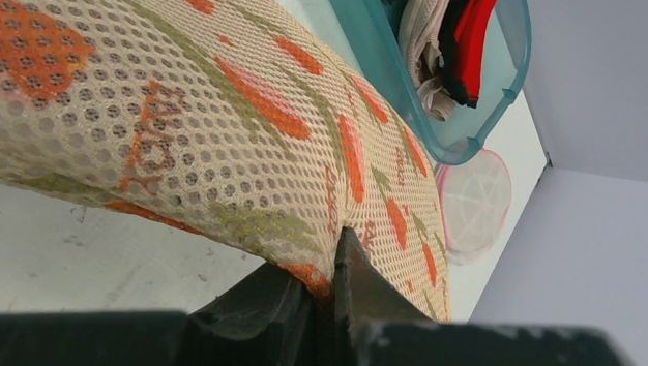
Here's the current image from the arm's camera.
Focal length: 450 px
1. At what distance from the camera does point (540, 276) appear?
The camera's distance to point (540, 276) comes out to 31.5 inches.
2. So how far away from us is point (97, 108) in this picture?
The range from the camera to point (97, 108) is 3.1 inches.
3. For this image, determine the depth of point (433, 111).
Point (433, 111) is at a depth of 21.5 inches.
